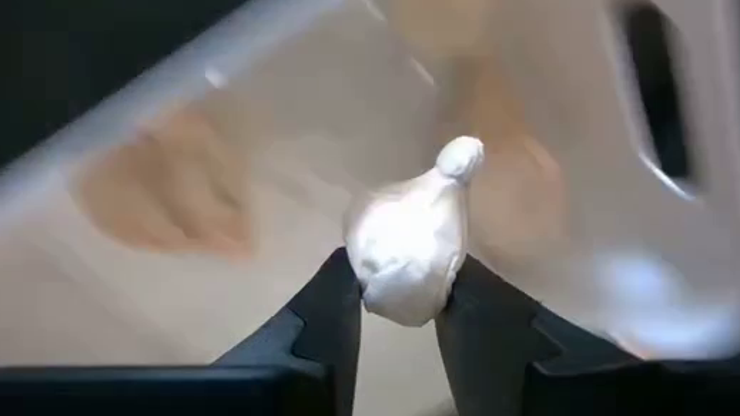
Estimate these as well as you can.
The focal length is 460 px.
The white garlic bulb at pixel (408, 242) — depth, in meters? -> 0.095 m
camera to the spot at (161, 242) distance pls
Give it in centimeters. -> 17.5 cm
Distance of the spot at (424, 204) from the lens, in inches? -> 4.1 in
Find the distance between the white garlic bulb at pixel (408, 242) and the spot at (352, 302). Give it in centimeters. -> 2.1 cm
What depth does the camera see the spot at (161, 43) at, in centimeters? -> 15.1 cm
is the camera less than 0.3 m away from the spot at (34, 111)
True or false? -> true
